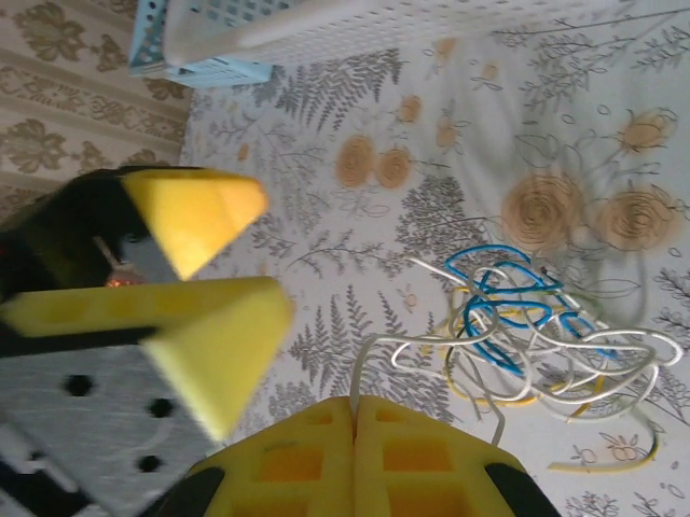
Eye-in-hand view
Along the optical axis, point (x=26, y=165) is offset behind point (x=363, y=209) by 8.9in.
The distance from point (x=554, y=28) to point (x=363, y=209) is 6.0in.
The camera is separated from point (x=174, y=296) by 4.1in.
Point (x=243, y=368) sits 4.1in from the camera.
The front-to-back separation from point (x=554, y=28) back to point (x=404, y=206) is 2.4in.
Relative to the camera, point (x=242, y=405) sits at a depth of 4.1in.
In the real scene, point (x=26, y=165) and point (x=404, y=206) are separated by 20.4in, point to point.
